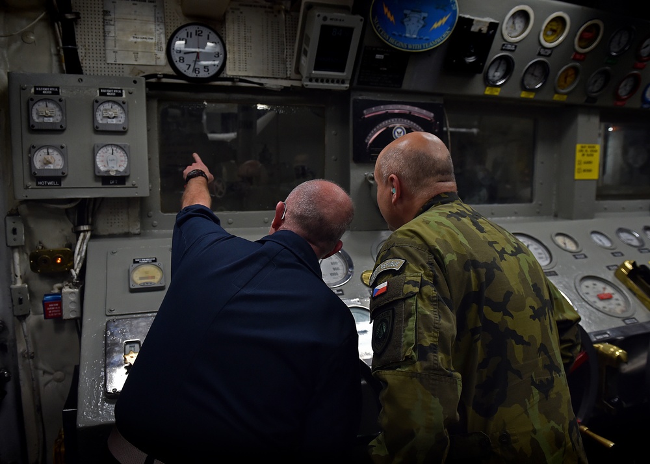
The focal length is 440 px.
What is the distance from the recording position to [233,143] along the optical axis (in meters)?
2.80

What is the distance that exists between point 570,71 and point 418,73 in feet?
4.07

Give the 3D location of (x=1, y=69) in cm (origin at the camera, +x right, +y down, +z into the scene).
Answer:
(-168, -85, 230)

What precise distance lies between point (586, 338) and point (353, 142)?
1.71 meters

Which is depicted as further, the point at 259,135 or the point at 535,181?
the point at 535,181

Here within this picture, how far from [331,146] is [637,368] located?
2.19m

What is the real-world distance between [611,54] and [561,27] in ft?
1.67

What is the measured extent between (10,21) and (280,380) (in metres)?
2.40

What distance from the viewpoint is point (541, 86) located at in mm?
3188

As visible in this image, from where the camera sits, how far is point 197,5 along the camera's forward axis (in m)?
2.45

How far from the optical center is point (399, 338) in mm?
1196

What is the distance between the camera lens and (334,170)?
302 cm

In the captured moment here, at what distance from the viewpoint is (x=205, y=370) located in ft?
3.99

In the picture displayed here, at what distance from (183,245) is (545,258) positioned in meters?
2.42

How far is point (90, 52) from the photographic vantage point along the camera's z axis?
242cm

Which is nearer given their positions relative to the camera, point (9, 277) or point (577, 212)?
point (9, 277)

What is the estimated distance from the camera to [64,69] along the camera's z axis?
7.87ft

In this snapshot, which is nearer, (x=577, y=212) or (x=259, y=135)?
(x=259, y=135)

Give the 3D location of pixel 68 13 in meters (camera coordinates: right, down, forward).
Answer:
(-1.34, -1.14, 2.31)

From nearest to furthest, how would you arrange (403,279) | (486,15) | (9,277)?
(403,279) < (9,277) < (486,15)

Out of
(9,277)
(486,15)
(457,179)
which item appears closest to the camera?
(9,277)

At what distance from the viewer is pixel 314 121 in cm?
297

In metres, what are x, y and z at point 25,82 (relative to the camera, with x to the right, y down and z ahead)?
(-1.50, -0.75, 2.21)
